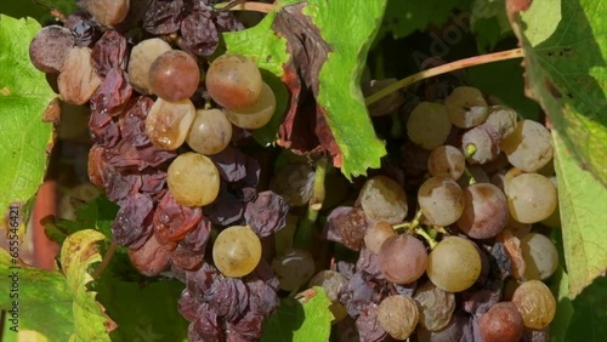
Q: Teleop here, how wide is the grape stem seen at (444, 70) so I can set the jaws?
A: About 0.1 in.
Q: depth of the grape seen at (528, 146)
A: About 17.2 in.
Q: Determine the physical width of the grape seen at (528, 146).
A: About 0.5 in.
Q: What's the distance to the grape stem seen at (444, 70) from the camera position?
A: About 16.5 in.
